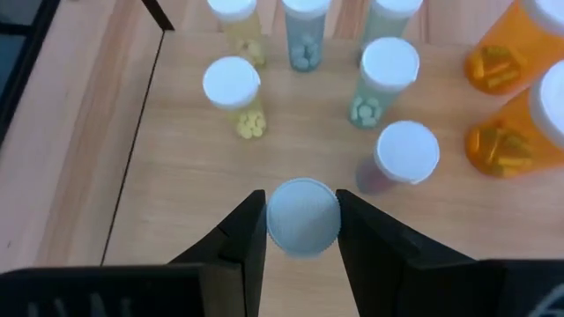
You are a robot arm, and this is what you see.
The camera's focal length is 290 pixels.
1. If a hand at the photo's centre reaches for the larger orange bottle located at <520, 47>, does it go right or left?
right
2. If this photo were printed on thin paper and held up to a light, would the larger orange bottle located at <520, 47> look to the right or left of the white cap located at <406, 148> when seen from the back?
left
3. To approach the pale blue-capped bottle located at <390, 56>, should a gripper at the image's centre head right or left in the picture?
right
